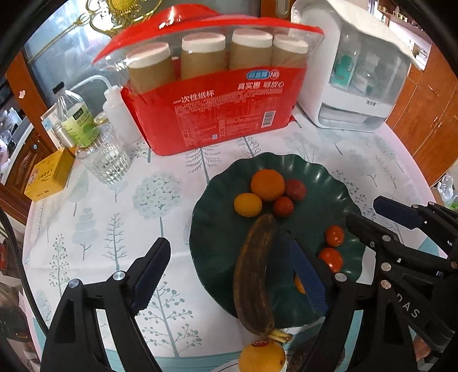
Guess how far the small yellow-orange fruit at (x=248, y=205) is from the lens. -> 21.8 cm
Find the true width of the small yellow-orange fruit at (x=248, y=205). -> 3.6 cm
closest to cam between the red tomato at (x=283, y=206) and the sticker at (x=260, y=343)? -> the sticker
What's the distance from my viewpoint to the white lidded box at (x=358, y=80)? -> 22.6 cm
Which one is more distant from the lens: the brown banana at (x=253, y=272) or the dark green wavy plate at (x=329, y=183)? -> the dark green wavy plate
